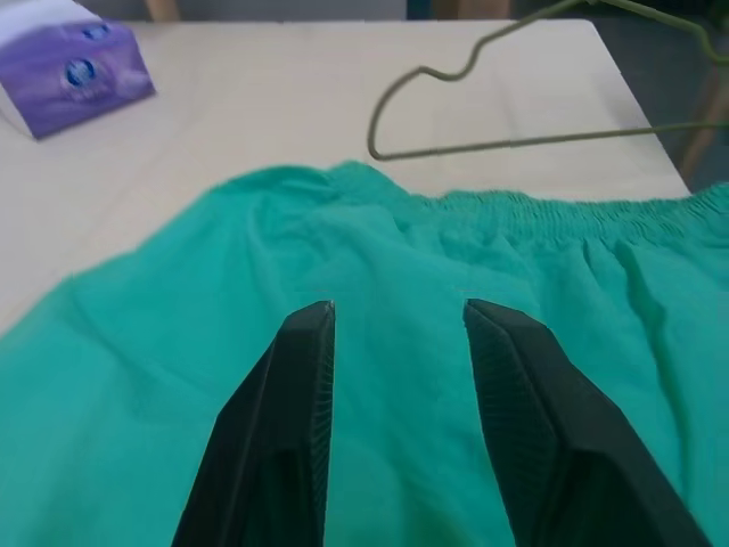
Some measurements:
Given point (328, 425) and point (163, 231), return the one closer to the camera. Point (328, 425).
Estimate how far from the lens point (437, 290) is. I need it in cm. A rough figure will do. About 19 centimetres.
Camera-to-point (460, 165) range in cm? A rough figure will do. About 31 centimetres.
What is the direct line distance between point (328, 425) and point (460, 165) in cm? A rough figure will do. About 26 centimetres.
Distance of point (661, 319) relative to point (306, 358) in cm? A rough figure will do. About 17 centimetres.
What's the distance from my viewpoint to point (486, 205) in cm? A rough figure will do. About 26 centimetres.
